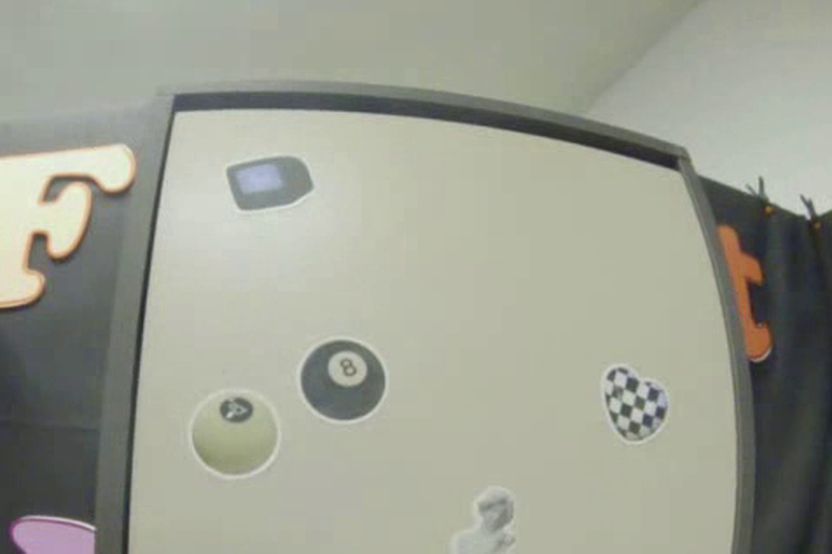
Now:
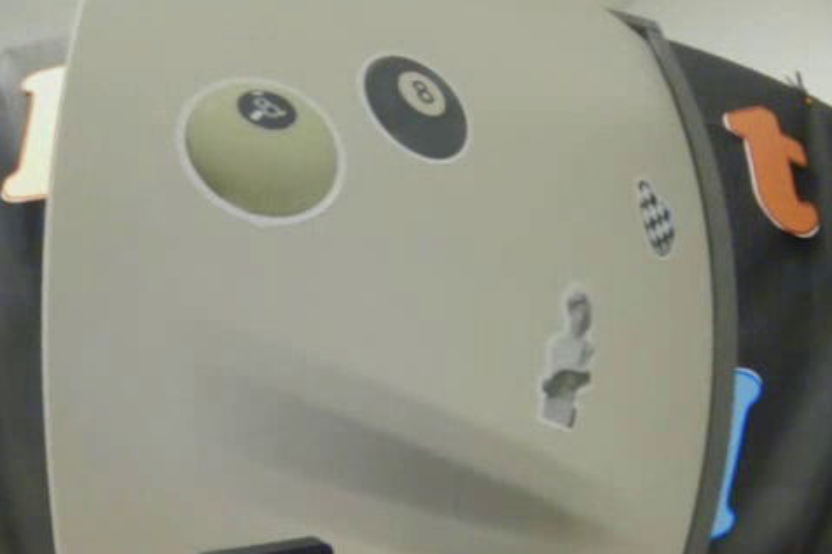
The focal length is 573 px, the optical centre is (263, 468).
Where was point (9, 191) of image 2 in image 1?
out of view
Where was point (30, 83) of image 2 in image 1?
out of view
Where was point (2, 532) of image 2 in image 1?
out of view
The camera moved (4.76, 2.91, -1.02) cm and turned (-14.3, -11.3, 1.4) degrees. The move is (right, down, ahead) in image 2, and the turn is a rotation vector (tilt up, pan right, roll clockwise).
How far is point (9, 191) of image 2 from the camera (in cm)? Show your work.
Match in image 1: out of view, so can't triangulate
Depth ≈ 67.6 cm
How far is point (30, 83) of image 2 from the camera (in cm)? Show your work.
Match in image 1: out of view, so can't triangulate
Depth ≈ 65.1 cm
